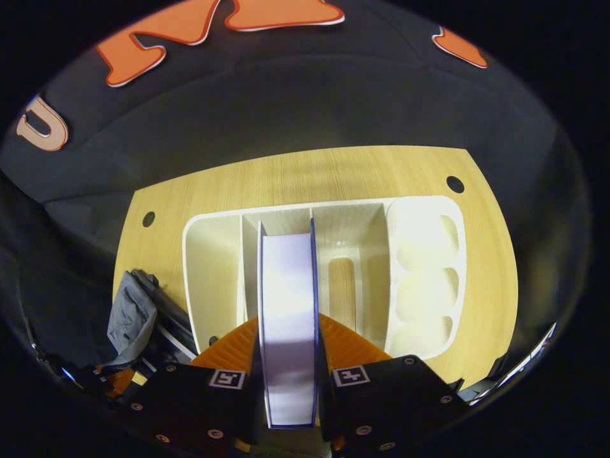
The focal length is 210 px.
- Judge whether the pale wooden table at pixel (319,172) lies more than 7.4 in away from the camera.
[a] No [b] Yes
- [b]
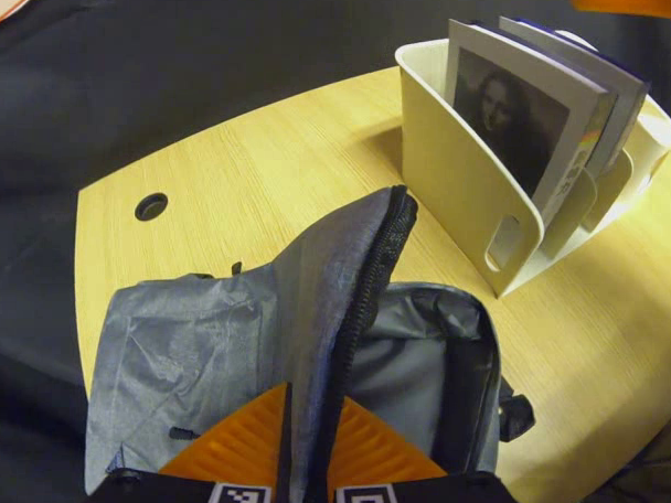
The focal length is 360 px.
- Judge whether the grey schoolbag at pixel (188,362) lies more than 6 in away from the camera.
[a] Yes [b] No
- [a]
